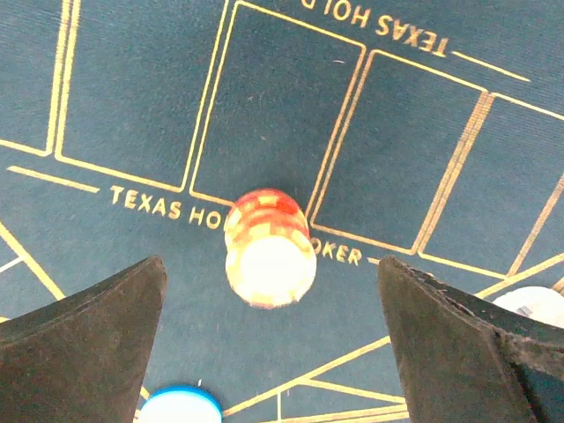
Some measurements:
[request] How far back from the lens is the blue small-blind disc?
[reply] 22.6 centimeters.
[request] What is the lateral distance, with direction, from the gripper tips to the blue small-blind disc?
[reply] Left by 5.3 centimeters.
